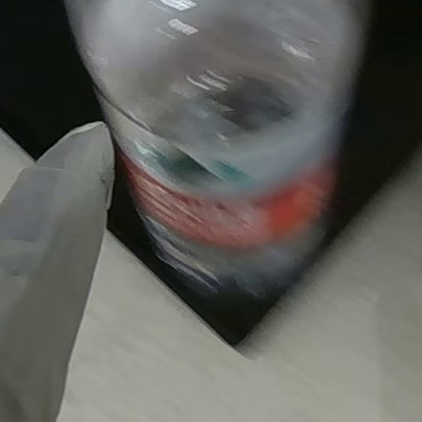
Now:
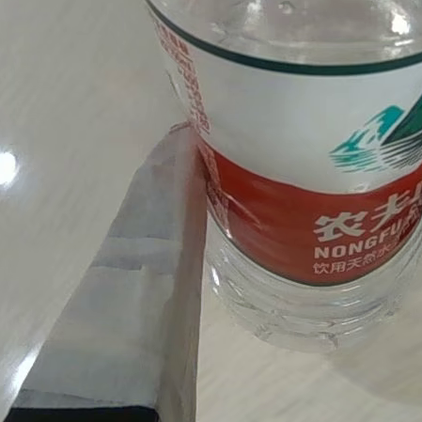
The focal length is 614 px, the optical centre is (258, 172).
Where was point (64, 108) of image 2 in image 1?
out of view
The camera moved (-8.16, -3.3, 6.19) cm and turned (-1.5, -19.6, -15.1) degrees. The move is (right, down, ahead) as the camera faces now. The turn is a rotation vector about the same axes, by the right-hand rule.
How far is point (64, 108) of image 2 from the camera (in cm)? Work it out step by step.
In image 1: out of view, so can't triangulate
Estimated depth ≈ 31.8 cm
